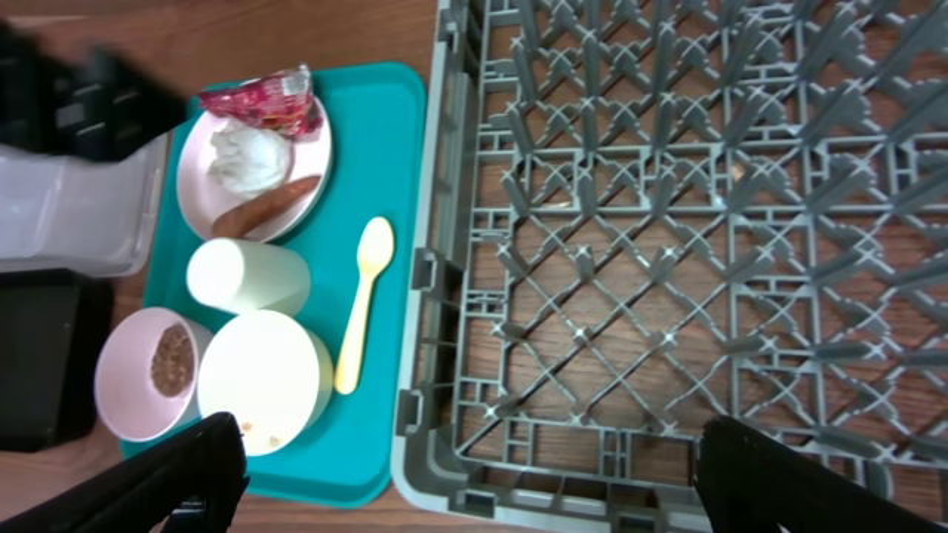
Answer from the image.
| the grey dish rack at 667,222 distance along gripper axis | 28.3 cm |
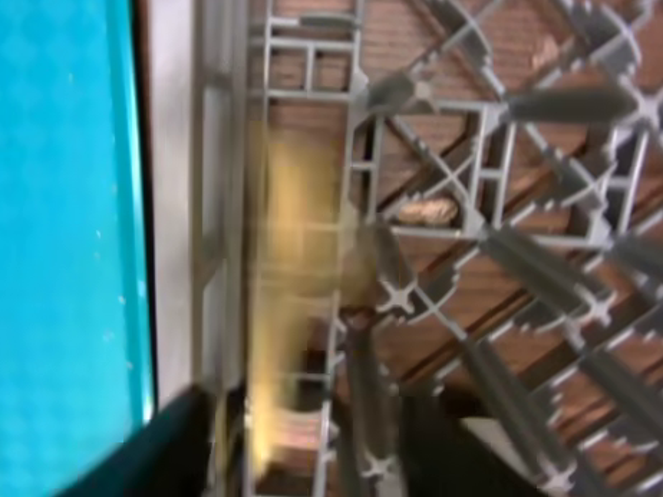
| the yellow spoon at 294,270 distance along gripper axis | 11.0 cm |
